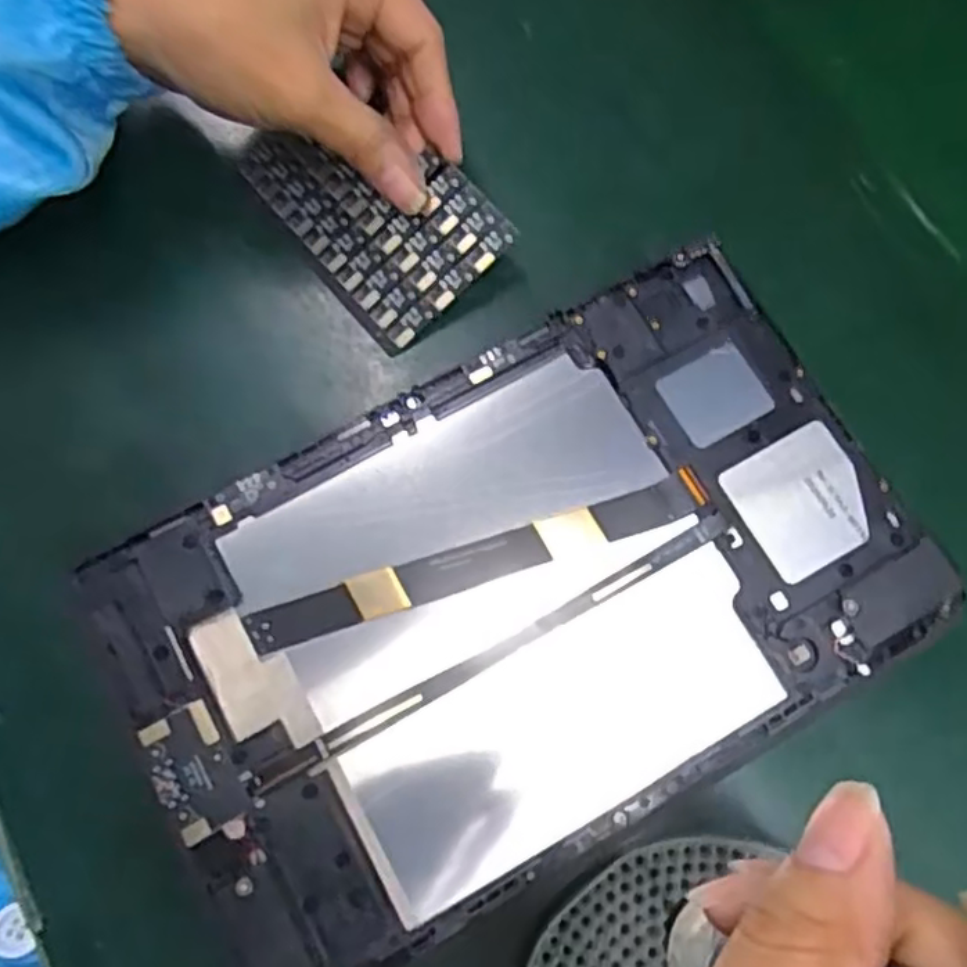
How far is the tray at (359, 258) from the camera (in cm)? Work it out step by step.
Edge pixels: (256, 133), (433, 324)
Actual size ≈ 9.8 cm
Size in pixels = √((433 - 256)² + (324 - 133)²) = 260 px
Focal length ≈ 870 px
Distance from the camera = focal length × actual size / size in pixels = 870 × 9.8 / 260 = 32.8 cm
